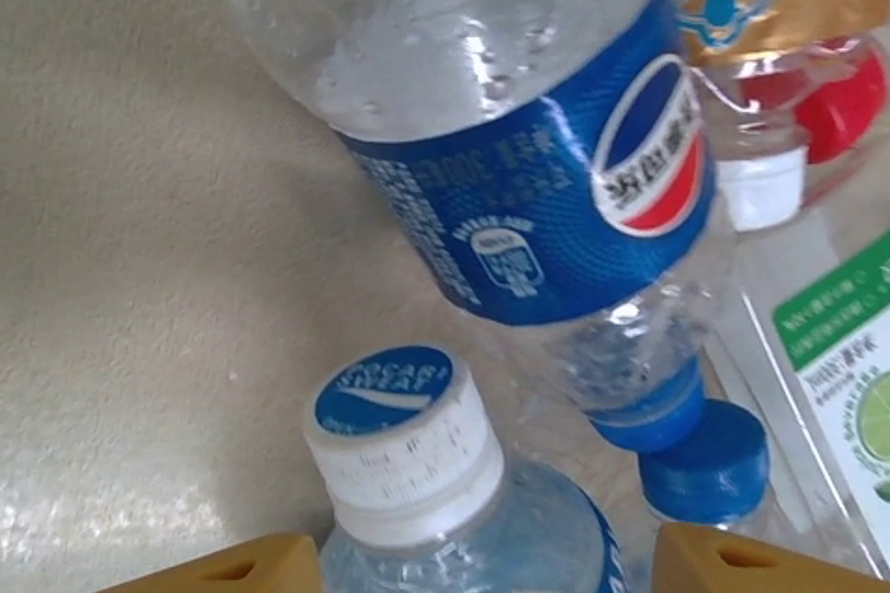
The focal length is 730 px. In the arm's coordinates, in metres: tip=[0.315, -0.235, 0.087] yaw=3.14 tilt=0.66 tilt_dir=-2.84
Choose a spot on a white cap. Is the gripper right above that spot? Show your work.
White cap: at (396, 429)
Going straight down, the gripper lands at: (385, 479)
Error right in the image ≈ 0.002 m
Error up in the image ≈ 0.008 m
Image right, in the arm's axes = (cos(yaw), sin(yaw)) = (cos(3.14), sin(3.14)) = (-1.000, 0.002)
Image up, in the arm's axes = (-sin(yaw), cos(yaw)) = (-0.002, -1.000)
Move = error right · image right + error up · image up = 0.002 · (-1.000, 0.002) + 0.008 · (-0.002, -1.000) = (-0.002, -0.008) m
Target = tip + move = (0.315, -0.235) + (-0.002, -0.008) = (0.313, -0.243) m
Length of the move = √((-0.002)² + (-0.008)²) = 0.008 m
Lined up (within 0.02 m)? 0.008 < 0.02, so yes
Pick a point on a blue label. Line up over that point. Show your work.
Blue label: at (545, 213)
Going straight down, the gripper lands at: (385, 479)
Error right in the image ≈ 0.020 m
Error up in the image ≈ 0.041 m
Image right, in the arm's axes = (cos(yaw), sin(yaw)) = (cos(3.14), sin(3.14)) = (-1.000, 0.002)
Image up, in the arm's axes = (-sin(yaw), cos(yaw)) = (-0.002, -1.000)
Move = error right · image right + error up · image up = 0.020 · (-1.000, 0.002) + 0.041 · (-0.002, -1.000) = (-0.020, -0.041) m
Target = tip + move = (0.315, -0.235) + (-0.020, -0.041) = (0.295, -0.276) m
Length of the move = √((-0.020)² + (-0.041)²) = 0.046 m
Lined up before the move (within 0.02 m)? 0.046 ≥ 0.02, so no
